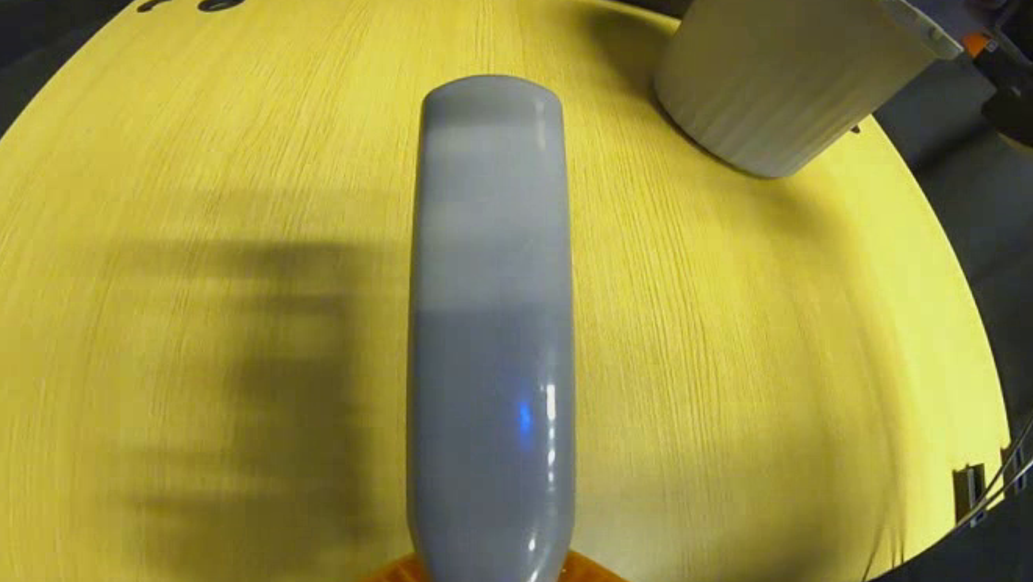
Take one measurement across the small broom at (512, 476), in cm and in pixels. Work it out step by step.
True size ~ 3.8 cm
Endpoints: (408, 476), (574, 476)
Apparent size = 574 - 408 = 166 px
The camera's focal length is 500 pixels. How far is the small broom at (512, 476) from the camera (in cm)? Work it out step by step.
Distance = focal length * true size / apparent size = 500 * 3.8 / 166 = 11.4 cm
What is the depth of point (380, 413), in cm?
24.0
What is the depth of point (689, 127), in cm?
38.0
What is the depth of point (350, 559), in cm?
20.5
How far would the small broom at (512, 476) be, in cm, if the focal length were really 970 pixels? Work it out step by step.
Distance = focal length * true size / apparent size = 970 * 3.8 / 166 = 22.2 cm
